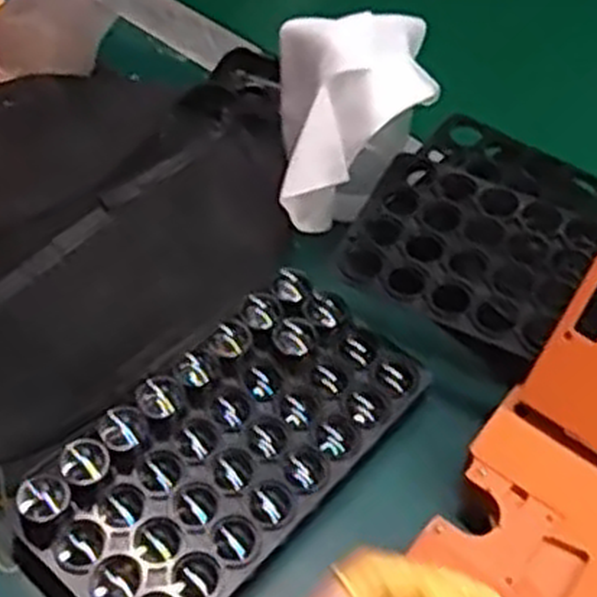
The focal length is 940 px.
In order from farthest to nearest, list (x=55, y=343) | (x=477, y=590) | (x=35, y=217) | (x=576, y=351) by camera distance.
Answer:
1. (x=35, y=217)
2. (x=55, y=343)
3. (x=576, y=351)
4. (x=477, y=590)

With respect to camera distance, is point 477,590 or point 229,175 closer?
point 477,590

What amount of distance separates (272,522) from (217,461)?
39 millimetres

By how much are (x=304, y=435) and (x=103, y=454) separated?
0.318ft

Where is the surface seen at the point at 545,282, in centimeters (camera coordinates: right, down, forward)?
(12.3, -0.9, 47.5)

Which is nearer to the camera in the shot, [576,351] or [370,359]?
[576,351]

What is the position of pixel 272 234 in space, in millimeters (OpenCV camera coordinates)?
(-15, -35, 511)

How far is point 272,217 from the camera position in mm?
512

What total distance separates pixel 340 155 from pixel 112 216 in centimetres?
12.9

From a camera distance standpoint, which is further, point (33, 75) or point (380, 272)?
point (33, 75)

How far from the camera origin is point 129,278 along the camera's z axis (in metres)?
0.491

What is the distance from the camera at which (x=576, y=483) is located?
436mm

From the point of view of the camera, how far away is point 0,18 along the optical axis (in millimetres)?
578

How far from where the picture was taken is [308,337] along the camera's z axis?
479mm

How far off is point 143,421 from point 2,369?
3.22 inches

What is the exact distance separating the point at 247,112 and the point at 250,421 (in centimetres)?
19.9

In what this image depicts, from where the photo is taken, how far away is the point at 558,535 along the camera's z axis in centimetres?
42.1

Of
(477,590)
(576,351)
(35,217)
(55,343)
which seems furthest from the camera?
(35,217)

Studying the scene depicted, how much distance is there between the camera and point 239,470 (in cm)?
44.5

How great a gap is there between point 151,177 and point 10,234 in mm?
84

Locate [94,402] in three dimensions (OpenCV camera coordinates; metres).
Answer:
(-0.097, 0.049, 0.447)

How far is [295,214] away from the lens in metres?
0.529

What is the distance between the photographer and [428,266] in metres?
0.480
